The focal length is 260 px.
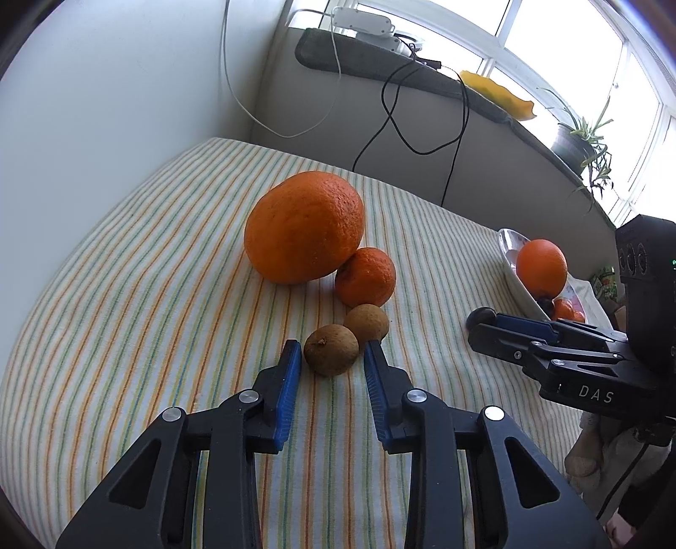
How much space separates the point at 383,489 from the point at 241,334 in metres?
0.105

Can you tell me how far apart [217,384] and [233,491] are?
0.070 meters

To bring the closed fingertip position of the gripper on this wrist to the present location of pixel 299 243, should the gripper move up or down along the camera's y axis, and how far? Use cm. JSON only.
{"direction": "up", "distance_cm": 5.2}

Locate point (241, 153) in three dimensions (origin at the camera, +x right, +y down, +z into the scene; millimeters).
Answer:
(-103, -142, 254)

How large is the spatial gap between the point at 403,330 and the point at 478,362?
0.064 meters

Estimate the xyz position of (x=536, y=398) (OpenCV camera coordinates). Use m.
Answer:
(0.165, 0.096, 0.145)

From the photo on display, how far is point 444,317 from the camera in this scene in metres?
0.179

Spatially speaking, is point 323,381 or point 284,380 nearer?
point 284,380

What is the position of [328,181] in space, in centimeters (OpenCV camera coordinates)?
(-0.2, -5.3, 13.1)

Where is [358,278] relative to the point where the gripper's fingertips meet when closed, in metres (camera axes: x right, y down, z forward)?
(0.014, -0.036, 0.016)

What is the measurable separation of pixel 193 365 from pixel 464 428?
0.378 feet

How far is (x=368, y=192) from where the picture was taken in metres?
0.275

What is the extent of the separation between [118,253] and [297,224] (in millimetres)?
125

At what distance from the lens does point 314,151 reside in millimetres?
455

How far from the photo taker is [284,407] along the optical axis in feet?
0.254

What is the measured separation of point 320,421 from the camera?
10.6 cm

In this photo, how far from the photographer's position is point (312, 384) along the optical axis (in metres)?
0.118

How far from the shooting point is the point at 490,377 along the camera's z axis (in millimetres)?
151

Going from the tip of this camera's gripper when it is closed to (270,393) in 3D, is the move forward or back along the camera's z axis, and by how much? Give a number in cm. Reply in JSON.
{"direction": "back", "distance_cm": 5.0}

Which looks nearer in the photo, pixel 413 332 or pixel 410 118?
pixel 413 332

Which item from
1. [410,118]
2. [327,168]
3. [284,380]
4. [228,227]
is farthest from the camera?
[410,118]

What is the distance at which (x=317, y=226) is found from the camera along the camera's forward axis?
122mm

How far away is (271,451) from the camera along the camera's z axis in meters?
0.065

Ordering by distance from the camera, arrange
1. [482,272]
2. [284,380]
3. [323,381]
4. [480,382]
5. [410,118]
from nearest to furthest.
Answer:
[284,380] → [323,381] → [480,382] → [482,272] → [410,118]

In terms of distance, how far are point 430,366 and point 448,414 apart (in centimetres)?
8.1

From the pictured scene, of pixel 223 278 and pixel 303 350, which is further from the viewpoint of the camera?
pixel 223 278

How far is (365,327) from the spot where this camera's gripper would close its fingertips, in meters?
0.020
